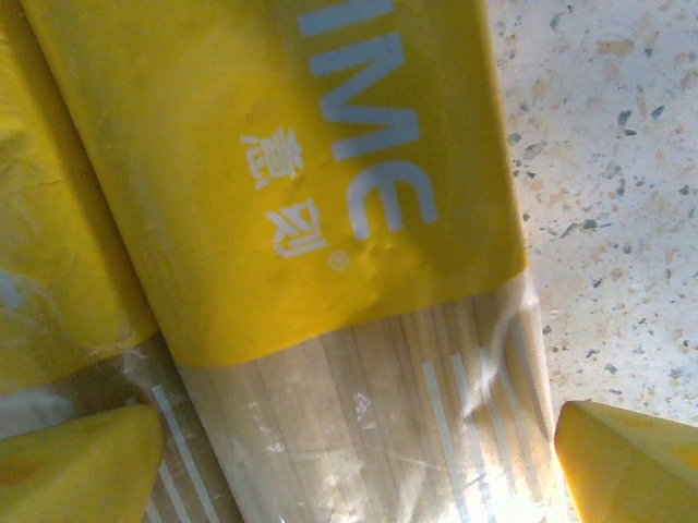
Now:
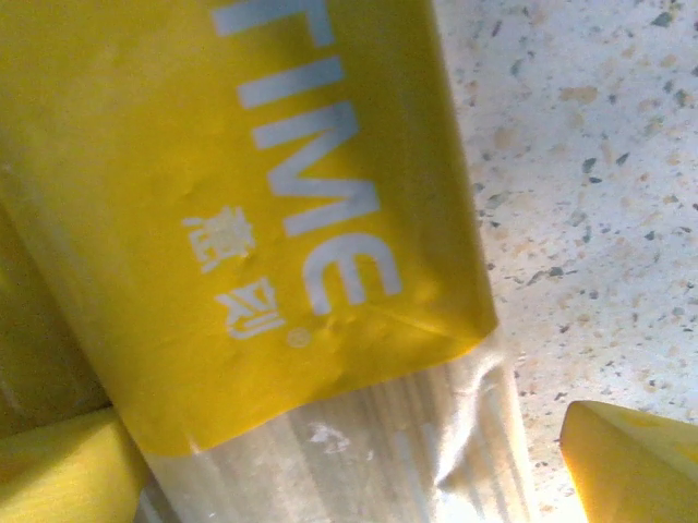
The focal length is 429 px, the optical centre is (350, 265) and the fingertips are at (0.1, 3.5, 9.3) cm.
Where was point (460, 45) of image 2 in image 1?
[503, 0]
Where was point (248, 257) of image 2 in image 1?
[297, 178]
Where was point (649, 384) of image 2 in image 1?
[683, 344]
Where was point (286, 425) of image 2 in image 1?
[320, 347]
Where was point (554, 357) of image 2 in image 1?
[586, 313]
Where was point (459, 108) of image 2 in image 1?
[500, 59]
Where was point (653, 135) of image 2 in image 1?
[689, 89]
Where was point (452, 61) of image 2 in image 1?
[494, 14]
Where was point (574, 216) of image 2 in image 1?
[608, 168]
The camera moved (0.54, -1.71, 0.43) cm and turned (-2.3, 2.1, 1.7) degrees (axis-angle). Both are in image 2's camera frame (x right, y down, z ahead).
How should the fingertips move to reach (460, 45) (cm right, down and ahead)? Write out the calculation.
Match in image 1: (503, 0)
Lens distortion: small
Without the rotation = (503, 0) rotated by (2.3, -2.1, -1.7) degrees = (481, -25)
Shift in y = -25 - 45 = -70 px
Pixels from centre = -25 - 265 = -290 px
Depth = (focal length × move down - pixels from centre × move ahead) / shift = (429 × (-1.71) - (-290) × 0.43) / (-70) = (-733.59 - (-124.7)) / (-70) = -608.89 / (-70) = 8.7 cm
Right of the camera = (x - centre x) × depth / focal length = (460 - 350) × 8.7 / 429 = 2.2 cm
Down from the camera = (y - centre y) × depth / focal length = (45 - 265) × 8.7 / 429 = -4.5 cm
From the fingertips = (right, down, depth) - fingertips = (2.2, -4.5, 8.7) - (0.1, 3.5, 9.3) = (2.1, -8.0, -0.6) cm
Between the fingers? no
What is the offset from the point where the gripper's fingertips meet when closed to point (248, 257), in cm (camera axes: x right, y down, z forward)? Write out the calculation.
Match in image 1: (297, 178)
Lens distortion: small
Without the rotation = (297, 178) rotated by (2.3, -2.1, -1.7) degrees = (278, 161)
Shift in y = 161 - 257 = -96 px
Pixels from centre = 161 - 265 = -104 px
Depth = (focal length × move down - pixels from centre × move ahead) / shift = (429 × (-1.71) - (-104) × 0.43) / (-96) = (-733.59 - (-44.72)) / (-96) = -688.87 / (-96) = 7.2 cm
Right of the camera = (x - centre x) × depth / focal length = (248 - 350) × 7.2 / 429 = -1.7 cm
Down from the camera = (y - centre y) × depth / focal length = (257 - 265) × 7.2 / 429 = -0.1 cm
From the fingertips = (right, down, depth) - fingertips = (-1.7, -0.1, 7.2) - (0.1, 3.5, 9.3) = (-1.8, -3.6, -2.1) cm
Between the fingers? no
